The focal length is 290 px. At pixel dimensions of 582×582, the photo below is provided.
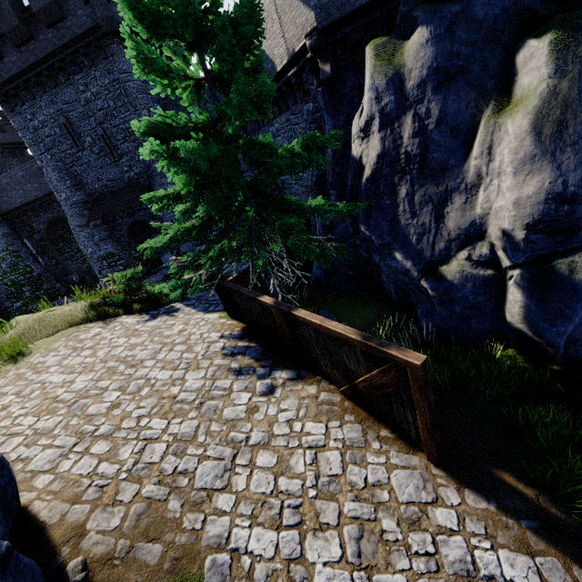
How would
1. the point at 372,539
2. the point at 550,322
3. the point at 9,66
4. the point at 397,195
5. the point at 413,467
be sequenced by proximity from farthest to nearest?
the point at 9,66
the point at 397,195
the point at 550,322
the point at 413,467
the point at 372,539

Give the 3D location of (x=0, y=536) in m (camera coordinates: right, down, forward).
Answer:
(-3.03, 2.56, 3.03)

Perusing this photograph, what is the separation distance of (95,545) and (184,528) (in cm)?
105

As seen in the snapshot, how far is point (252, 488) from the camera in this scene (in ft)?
13.5

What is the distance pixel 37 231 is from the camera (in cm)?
2755

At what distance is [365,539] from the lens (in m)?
3.48

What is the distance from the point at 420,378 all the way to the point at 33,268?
35089 mm

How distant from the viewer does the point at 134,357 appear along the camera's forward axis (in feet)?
23.6

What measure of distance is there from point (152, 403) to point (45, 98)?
23.7m

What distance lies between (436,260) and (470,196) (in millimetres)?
1630

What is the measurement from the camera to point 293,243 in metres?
5.80

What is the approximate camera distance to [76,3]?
52.1 ft

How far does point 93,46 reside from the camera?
1716 centimetres

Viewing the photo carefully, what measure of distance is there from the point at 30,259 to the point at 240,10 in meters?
32.2

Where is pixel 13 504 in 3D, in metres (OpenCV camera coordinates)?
(-3.48, 2.67, 3.65)

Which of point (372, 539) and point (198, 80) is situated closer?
point (372, 539)

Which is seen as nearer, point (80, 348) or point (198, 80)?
point (198, 80)

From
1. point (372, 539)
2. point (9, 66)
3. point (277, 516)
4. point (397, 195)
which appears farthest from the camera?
point (9, 66)

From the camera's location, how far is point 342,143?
10.1 meters

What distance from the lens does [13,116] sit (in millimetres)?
19641

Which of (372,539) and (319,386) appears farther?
(319,386)

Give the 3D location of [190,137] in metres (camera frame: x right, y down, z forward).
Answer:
(-2.30, -3.51, 6.67)

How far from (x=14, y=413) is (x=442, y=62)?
12.3 m
